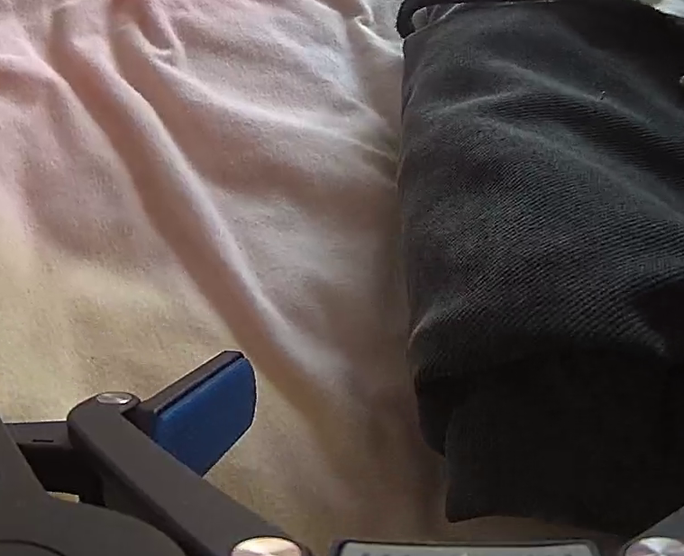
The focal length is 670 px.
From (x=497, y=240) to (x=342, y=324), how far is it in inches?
3.26

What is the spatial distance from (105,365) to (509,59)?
0.531ft

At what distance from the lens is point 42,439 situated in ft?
0.314

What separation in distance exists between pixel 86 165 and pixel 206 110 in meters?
0.053

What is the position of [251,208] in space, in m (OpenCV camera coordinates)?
(-0.032, -0.024, 0.238)

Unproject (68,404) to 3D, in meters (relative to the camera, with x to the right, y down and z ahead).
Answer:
(-0.079, 0.037, 0.181)

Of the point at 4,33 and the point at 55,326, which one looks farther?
the point at 4,33

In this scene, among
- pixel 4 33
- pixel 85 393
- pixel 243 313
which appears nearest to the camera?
pixel 85 393

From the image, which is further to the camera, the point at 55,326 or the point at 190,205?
the point at 190,205

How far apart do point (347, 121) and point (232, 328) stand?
0.115 meters

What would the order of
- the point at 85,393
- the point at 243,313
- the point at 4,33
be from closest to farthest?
the point at 85,393
the point at 243,313
the point at 4,33

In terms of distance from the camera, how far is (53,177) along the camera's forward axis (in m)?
0.221

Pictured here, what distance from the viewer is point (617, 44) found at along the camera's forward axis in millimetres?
217

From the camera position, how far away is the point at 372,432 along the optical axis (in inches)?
7.92

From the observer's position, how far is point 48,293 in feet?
0.648

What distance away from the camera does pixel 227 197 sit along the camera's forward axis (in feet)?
0.780

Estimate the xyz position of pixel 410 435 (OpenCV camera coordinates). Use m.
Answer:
(0.020, 0.049, 0.203)

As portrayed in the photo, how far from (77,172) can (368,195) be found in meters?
0.109

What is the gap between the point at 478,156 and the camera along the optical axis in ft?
0.545

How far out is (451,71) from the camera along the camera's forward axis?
218 mm

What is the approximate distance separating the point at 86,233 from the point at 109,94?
0.064 m

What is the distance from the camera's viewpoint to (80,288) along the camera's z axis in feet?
0.663

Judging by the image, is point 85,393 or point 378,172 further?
point 378,172
